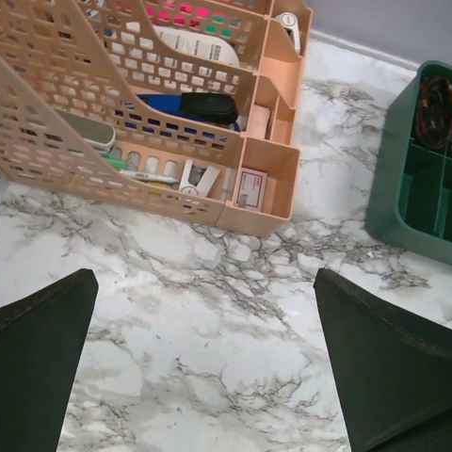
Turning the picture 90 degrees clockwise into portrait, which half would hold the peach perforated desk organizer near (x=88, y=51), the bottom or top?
Top.

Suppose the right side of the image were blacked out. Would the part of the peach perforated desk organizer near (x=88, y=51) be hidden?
No.

